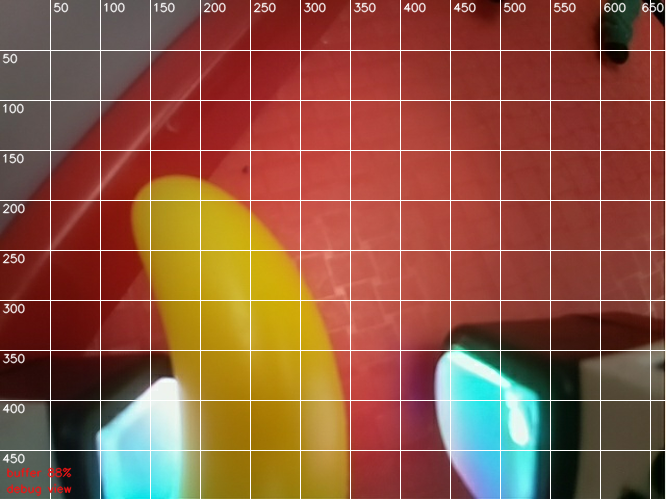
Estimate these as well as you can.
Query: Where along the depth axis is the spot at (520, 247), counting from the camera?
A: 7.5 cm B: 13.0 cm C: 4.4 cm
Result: A
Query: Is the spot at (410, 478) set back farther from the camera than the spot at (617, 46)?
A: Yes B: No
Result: B
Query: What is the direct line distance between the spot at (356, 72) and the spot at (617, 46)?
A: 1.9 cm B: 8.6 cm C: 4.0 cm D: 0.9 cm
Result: B
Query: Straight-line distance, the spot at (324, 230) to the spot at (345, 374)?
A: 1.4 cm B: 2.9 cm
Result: B
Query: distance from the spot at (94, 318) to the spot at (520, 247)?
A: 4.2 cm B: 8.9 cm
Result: B
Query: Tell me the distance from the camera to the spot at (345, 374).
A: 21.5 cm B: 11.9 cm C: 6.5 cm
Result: C
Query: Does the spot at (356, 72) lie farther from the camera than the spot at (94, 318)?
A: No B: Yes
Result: B
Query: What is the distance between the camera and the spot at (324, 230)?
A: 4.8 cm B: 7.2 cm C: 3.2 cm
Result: B
